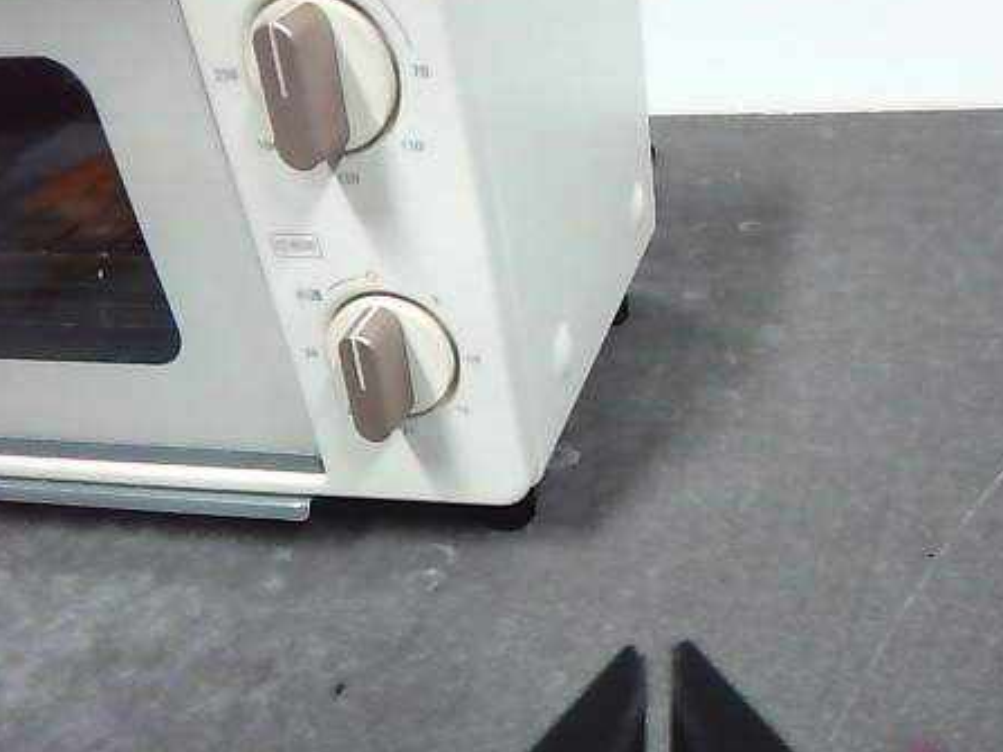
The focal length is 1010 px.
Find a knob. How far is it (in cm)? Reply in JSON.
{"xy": [324, 66], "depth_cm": 22.5}
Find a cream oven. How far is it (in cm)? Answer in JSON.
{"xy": [288, 209], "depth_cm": 25.7}
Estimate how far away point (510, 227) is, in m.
0.266
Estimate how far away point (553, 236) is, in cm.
30.4
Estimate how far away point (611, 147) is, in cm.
37.1
